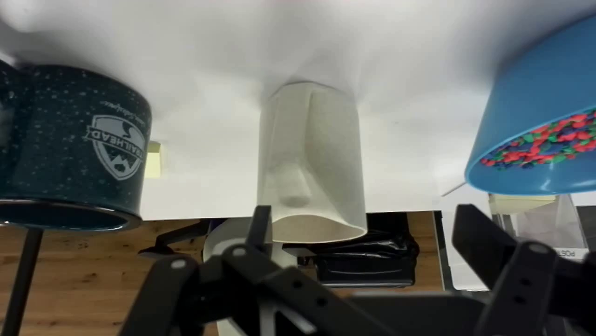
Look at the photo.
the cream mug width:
7 cm
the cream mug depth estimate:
20 cm
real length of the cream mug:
13 cm
